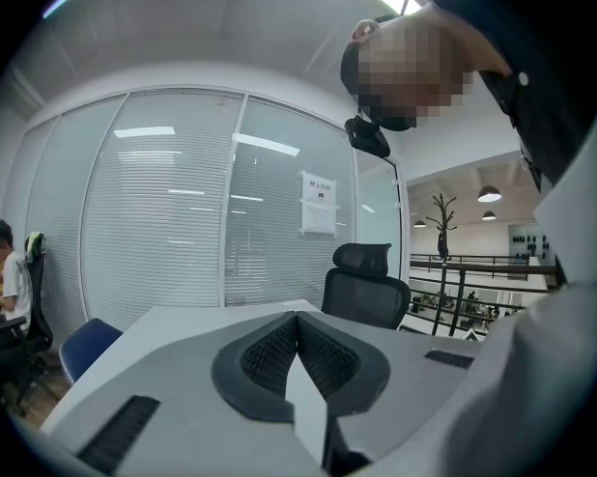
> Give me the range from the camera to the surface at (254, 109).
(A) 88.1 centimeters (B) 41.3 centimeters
A
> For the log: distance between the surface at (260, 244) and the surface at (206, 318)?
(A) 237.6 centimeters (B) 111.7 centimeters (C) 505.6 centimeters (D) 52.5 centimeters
D
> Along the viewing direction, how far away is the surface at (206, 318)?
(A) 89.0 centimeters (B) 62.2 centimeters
B
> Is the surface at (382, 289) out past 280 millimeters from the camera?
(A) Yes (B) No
A
